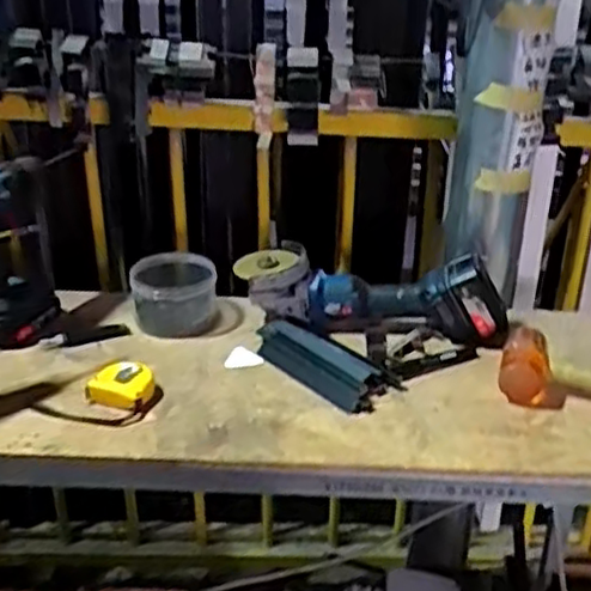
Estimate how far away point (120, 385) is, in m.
0.98
